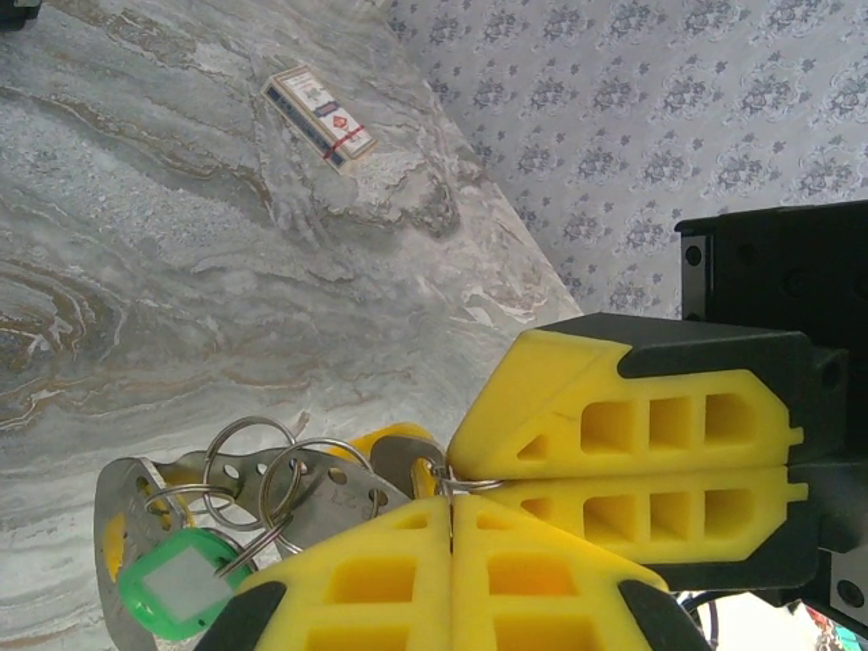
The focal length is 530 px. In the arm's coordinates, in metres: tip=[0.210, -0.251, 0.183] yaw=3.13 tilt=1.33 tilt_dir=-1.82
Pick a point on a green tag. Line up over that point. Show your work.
Green tag: pixel (174, 586)
Going straight down, the gripper lands: below the picture
Gap right in the picture ≈ -0.021 m
Gap up in the picture ≈ 0.002 m
Picture right, in the arm's axes = (cos(yaw), sin(yaw)) = (cos(3.13), sin(3.13)) = (-1.000, 0.012)
Picture up, in the arm's axes = (-sin(yaw), cos(yaw)) = (-0.012, -1.000)
Move = gap right × picture right + gap up × picture up = -0.021 × (-1.000, 0.012) + 0.002 × (-0.012, -1.000) = (0.021, -0.002) m
Target = tip + move = (0.210, -0.251) + (0.021, -0.002) = (0.231, -0.253) m
Distance to move = √(0.021² + (-0.002)²) = 0.021 m
Lined up before the move (within 0.02 m)? 0.021 ≥ 0.02, so no
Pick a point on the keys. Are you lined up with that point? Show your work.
Keys: pixel (278, 491)
Going straight down, the gripper lands: below the picture
Gap right in the picture ≈ -0.014 m
Gap up in the picture ≈ 0.017 m
Picture right, in the arm's axes = (cos(yaw), sin(yaw)) = (cos(3.13), sin(3.13)) = (-1.000, 0.012)
Picture up, in the arm's axes = (-sin(yaw), cos(yaw)) = (-0.012, -1.000)
Move = gap right × picture right + gap up × picture up = -0.014 × (-1.000, 0.012) + 0.017 × (-0.012, -1.000) = (0.014, -0.017) m
Target = tip + move = (0.210, -0.251) + (0.014, -0.017) = (0.224, -0.268) m
Distance to move = √(0.014² + (-0.017)²) = 0.022 m
Lined up (within 0.02 m)? 0.022 ≥ 0.02, so no
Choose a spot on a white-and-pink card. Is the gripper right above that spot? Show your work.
White-and-pink card: pixel (318, 115)
Going straight down, the gripper lands: below the picture
Gap right in the picture ≈ -0.014 m
Gap up in the picture ≈ 0.378 m
Picture right, in the arm's axes = (cos(yaw), sin(yaw)) = (cos(3.13), sin(3.13)) = (-1.000, 0.012)
Picture up, in the arm's axes = (-sin(yaw), cos(yaw)) = (-0.012, -1.000)
Move = gap right × picture right + gap up × picture up = -0.014 × (-1.000, 0.012) + 0.378 × (-0.012, -1.000) = (0.009, -0.378) m
Target = tip + move = (0.210, -0.251) + (0.009, -0.378) = (0.219, -0.629) m
Distance to move = √(0.009² + (-0.378)²) = 0.378 m
Lined up (within 0.02 m)? 0.378 ≥ 0.02, so no
